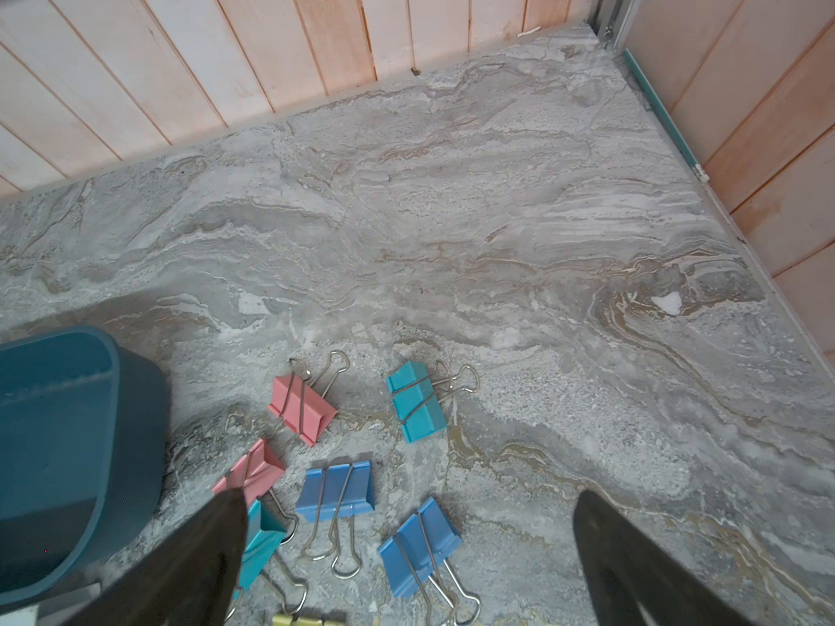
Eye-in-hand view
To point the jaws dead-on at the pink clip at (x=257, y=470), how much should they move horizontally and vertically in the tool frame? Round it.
Left by 11cm / down by 13cm.
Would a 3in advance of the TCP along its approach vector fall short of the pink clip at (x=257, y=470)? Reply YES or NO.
YES.
